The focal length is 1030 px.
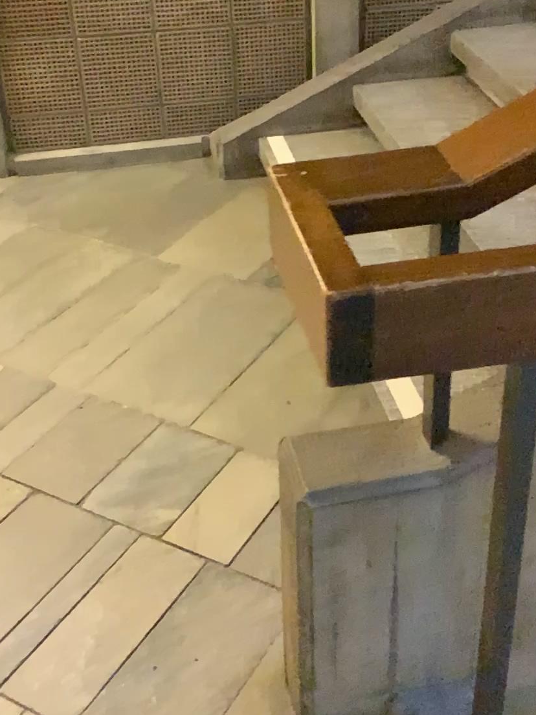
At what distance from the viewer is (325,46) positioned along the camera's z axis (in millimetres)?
3382

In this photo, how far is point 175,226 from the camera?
3109 millimetres

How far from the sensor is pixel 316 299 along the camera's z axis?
102cm

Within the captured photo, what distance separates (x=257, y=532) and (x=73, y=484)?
41cm

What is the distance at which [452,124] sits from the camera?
2.97m

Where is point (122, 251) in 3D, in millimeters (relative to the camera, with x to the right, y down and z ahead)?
(-424, -309, 2995)

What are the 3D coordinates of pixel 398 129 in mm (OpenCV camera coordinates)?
(393, -683, 3041)

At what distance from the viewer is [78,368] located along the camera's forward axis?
8.26 ft

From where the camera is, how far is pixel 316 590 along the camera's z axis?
1.48 meters

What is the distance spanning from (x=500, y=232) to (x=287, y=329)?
0.58 meters

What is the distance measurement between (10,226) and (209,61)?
86 cm

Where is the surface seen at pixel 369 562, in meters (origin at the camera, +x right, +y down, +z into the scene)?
(0.14, 0.28, 1.47)

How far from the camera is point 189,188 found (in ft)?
10.9

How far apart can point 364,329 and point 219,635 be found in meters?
0.98

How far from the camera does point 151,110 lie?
343cm

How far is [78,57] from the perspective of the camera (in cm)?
328
